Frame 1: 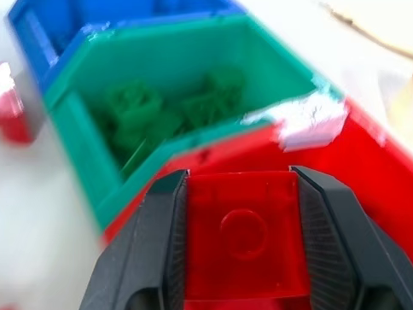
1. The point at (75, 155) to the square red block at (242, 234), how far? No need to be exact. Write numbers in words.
sixteen centimetres
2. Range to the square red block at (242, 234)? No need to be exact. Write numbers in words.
nine centimetres
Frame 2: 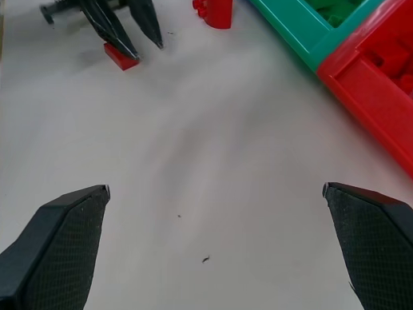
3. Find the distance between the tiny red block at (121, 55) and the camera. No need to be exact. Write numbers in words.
twenty-six centimetres
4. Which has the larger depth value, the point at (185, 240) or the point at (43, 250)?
the point at (185, 240)
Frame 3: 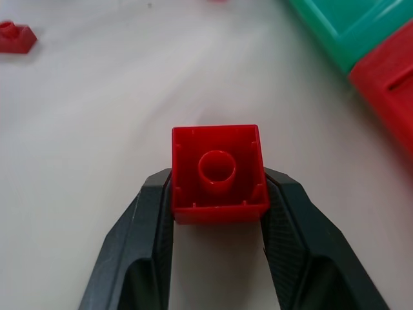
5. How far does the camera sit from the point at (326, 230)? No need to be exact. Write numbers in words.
six centimetres
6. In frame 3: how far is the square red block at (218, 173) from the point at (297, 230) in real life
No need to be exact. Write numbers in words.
three centimetres
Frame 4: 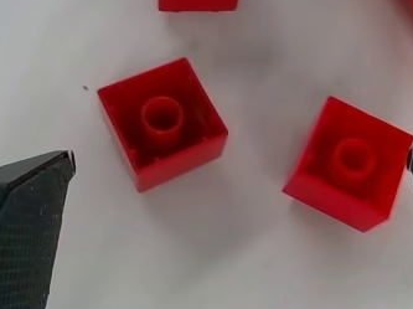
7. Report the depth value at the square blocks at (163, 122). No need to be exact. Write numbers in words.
sixteen centimetres
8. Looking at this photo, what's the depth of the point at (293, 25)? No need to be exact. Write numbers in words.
nineteen centimetres
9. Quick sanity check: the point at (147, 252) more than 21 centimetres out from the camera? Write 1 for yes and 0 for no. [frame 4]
0
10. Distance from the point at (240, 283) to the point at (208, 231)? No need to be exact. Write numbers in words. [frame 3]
two centimetres
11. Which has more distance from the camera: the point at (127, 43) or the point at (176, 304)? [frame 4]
the point at (127, 43)
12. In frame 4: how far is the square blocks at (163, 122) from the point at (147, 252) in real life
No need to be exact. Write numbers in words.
four centimetres
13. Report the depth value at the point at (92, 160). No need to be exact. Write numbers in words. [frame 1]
twenty-one centimetres
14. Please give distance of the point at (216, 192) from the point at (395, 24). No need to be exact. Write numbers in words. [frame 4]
ten centimetres
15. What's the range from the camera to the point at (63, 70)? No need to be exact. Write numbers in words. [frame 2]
twenty-six centimetres
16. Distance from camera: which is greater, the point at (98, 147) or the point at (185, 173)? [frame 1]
the point at (98, 147)
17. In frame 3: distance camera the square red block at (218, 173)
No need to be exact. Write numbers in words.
nine centimetres
